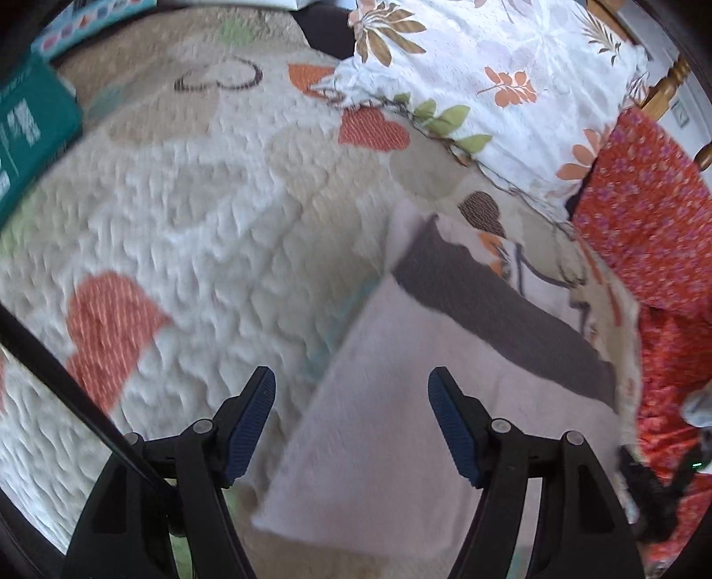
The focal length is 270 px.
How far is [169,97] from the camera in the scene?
7.06 inches

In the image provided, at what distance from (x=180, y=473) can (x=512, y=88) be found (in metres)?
0.426

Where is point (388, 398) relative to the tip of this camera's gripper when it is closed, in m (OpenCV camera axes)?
(0.020, 0.021, 0.013)

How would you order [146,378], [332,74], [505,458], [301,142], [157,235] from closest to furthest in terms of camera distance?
[505,458] → [146,378] → [157,235] → [301,142] → [332,74]

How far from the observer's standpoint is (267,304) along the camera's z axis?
163 millimetres

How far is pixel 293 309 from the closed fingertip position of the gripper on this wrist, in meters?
0.060

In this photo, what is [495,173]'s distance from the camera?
30.9 cm

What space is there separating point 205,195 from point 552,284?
364 mm

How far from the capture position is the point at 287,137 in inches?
8.42

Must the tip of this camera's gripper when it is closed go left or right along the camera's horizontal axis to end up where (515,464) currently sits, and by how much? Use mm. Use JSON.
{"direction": "right", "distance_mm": 42}

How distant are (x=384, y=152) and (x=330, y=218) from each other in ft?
0.373

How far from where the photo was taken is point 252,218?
172 millimetres

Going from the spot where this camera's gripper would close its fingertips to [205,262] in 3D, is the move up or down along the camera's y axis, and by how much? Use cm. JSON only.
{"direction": "up", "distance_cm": 5.6}

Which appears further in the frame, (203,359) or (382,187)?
(382,187)

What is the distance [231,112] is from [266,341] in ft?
0.723

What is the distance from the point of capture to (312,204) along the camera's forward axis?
0.202 meters

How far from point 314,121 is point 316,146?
0.136ft

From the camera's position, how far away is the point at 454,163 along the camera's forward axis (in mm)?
288

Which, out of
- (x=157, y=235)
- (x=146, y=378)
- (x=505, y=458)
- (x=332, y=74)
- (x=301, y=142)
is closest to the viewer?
(x=505, y=458)

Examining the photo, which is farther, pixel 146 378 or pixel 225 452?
pixel 146 378

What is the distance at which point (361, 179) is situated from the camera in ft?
0.754

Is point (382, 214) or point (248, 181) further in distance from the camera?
point (382, 214)

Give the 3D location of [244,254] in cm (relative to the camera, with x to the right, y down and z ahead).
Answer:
(-6.9, -2.8, 16.4)

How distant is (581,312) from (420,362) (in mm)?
298

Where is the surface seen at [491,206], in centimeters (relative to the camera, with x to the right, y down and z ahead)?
(16.8, -11.1, 28.7)

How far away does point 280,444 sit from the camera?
0.133m

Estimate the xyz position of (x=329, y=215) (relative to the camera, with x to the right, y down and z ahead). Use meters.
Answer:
(-0.018, -0.064, 0.205)
